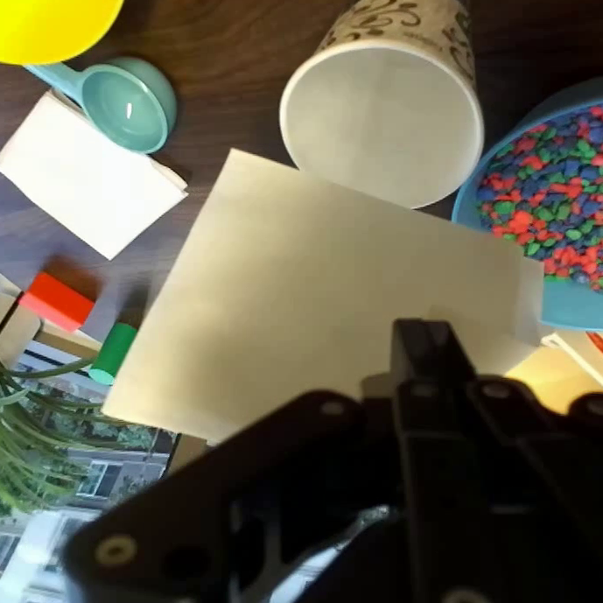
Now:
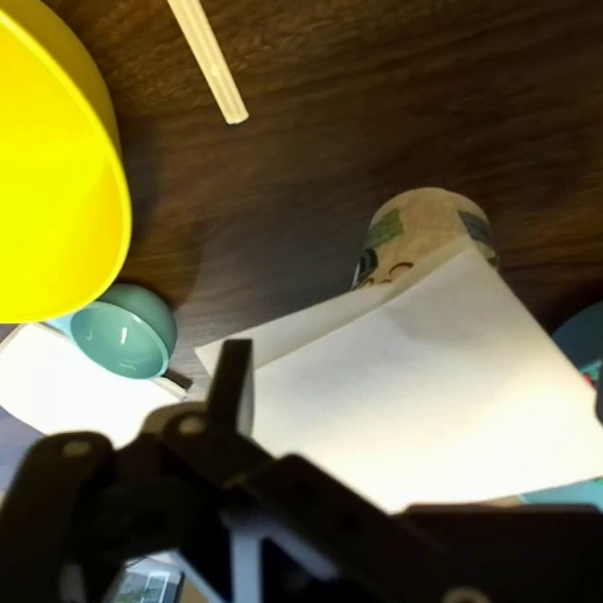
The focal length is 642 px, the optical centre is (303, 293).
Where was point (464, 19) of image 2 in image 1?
out of view
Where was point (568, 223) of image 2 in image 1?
[535, 4]
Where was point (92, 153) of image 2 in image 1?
out of view
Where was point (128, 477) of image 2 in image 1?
on the gripper
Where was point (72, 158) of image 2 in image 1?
out of view
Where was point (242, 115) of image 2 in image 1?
out of view
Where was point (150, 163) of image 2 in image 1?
out of view
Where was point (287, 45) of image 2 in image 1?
out of view
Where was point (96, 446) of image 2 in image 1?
on the gripper
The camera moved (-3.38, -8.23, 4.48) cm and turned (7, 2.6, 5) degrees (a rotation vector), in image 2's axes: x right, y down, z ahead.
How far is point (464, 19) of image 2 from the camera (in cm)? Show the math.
In image 1: out of view, so can't triangulate
Depth by eye ≈ 24.6 cm
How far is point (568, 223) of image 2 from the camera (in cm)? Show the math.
In image 1: (535, 4)
Lens distortion: small
Without the rotation = (535, 4) rotated by (-7, -2.6, -5) degrees = (472, 81)
Disparity in y = 81 - 223 = -142 px
Pixels from centre = 81 - 293 = -212 px
Depth = (focal length × move down - pixels from centre × move ahead) / disparity = (642 × (-8.23) - (-212) × 4.48) / (-142) = (-5283.66 - (-949.76)) / (-142) = -4333.9 / (-142) = 30.5 cm
